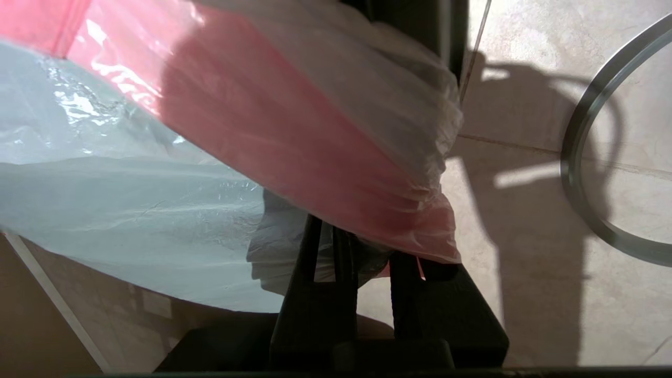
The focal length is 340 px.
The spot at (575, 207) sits 34.0 centimetres from the camera.
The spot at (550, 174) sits 33.1 centimetres from the camera.
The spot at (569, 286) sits 38.9 centimetres from the camera.
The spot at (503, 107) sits 31.3 centimetres from the camera.
